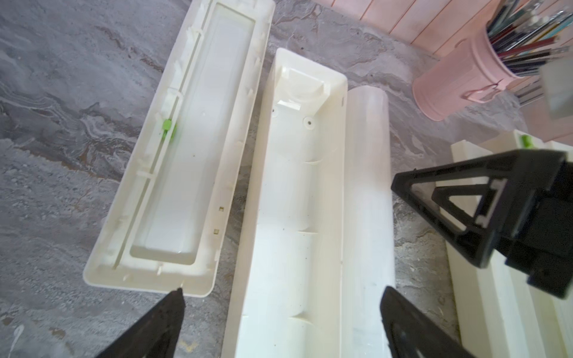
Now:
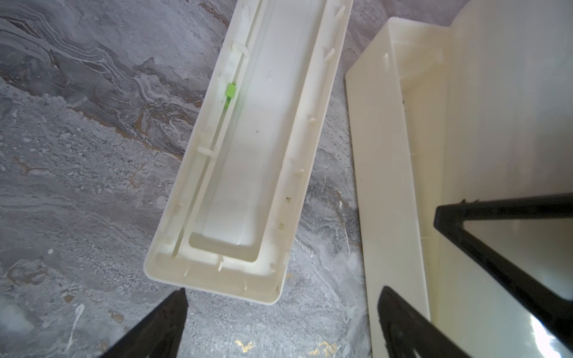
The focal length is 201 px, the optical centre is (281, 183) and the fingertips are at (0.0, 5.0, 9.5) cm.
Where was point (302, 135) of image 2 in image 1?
[230, 156]
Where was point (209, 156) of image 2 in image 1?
[148, 178]
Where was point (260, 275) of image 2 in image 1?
[197, 275]
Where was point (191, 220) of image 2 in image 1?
[132, 233]
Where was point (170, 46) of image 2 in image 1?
[114, 93]
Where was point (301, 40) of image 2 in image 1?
[229, 85]
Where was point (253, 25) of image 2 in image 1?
[186, 75]
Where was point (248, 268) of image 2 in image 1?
[186, 270]
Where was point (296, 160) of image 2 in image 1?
[226, 176]
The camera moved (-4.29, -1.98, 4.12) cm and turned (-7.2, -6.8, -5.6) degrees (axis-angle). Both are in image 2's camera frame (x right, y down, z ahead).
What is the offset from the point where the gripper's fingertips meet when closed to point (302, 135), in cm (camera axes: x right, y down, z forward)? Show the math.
In image 1: (230, 156)
Lens distortion: small
Without the rotation = (230, 156) rotated by (7.2, 6.8, 5.6) degrees = (258, 127)
Parallax in x = 258 - 302 = -44 px
Pixels from centre = 258 - 281 = -23 px
Depth = (focal length * move right - pixels from centre * move ahead) / parallax = (201 * (-4.29) - (-23) * 4.12) / (-44) = (-862.29 - (-94.76)) / (-44) = -767.53 / (-44) = 17.4 cm
Right of the camera ~ 1.8 cm
Down from the camera ~ -3.9 cm
Offset = (right, down, depth) - fingertips = (1.8, -3.9, 17.4) - (0.0, 5.0, 9.5) = (1.8, -8.9, 7.9) cm
Is that point where the fingertips would close? no
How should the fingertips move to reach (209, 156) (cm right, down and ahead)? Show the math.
In image 1: (148, 178)
Lens distortion: small
Without the rotation = (148, 178) rotated by (7.2, 6.8, 5.6) degrees = (181, 142)
Parallax in x = 181 - 209 = -28 px
Pixels from centre = 181 - 281 = -100 px
Depth = (focal length * move right - pixels from centre * move ahead) / parallax = (201 * (-4.29) - (-100) * 4.12) / (-28) = (-862.29 - (-412)) / (-28) = -450.29 / (-28) = 16.1 cm
Right of the camera ~ -5.8 cm
Down from the camera ~ -2.0 cm
Offset = (right, down, depth) - fingertips = (-5.8, -2.0, 16.1) - (0.0, 5.0, 9.5) = (-5.8, -7.0, 6.6) cm
Is that point where the fingertips would close? no
